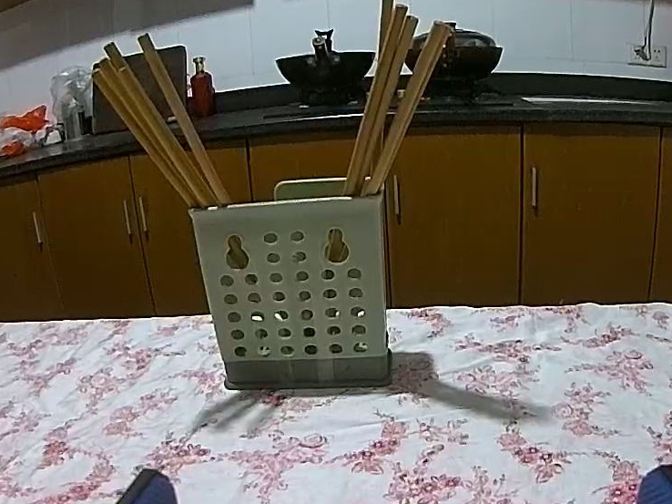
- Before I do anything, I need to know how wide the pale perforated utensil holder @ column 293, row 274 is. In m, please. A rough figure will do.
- Approximately 0.13 m.
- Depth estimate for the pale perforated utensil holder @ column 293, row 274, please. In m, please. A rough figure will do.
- I'd estimate 0.38 m.
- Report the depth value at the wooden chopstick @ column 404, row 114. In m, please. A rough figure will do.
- 0.32 m.
